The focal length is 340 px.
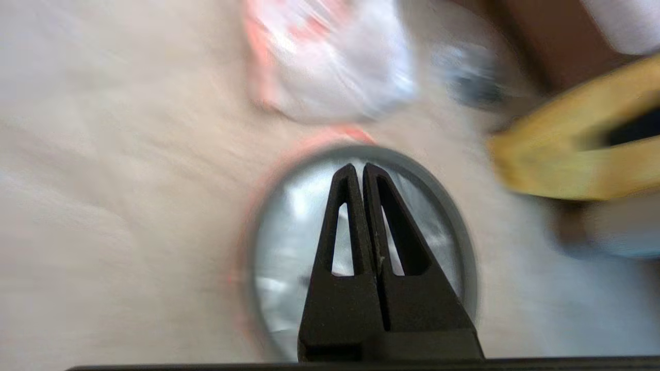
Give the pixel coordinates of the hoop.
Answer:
(454, 222)

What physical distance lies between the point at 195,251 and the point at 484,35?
3.069ft

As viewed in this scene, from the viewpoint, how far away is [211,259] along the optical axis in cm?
54.6

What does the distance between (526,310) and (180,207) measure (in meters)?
0.789

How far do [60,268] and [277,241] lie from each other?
36.4 centimetres

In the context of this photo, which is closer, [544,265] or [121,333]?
[121,333]

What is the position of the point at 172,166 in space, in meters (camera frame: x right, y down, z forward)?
(-0.275, -0.041, 0.594)

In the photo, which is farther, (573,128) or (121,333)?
(573,128)

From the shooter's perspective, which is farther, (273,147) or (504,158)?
(504,158)

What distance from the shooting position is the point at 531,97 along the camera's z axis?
94.7 cm

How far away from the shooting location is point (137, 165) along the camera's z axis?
1.876 feet

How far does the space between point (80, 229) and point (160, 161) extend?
0.159m

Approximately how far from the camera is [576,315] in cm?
81.8

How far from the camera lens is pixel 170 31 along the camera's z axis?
2.285ft

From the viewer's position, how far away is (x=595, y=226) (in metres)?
0.762

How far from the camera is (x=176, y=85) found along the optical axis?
65.6 cm

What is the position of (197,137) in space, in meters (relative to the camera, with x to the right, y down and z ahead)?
(-0.247, -0.098, 0.632)

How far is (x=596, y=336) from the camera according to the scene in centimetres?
81.0
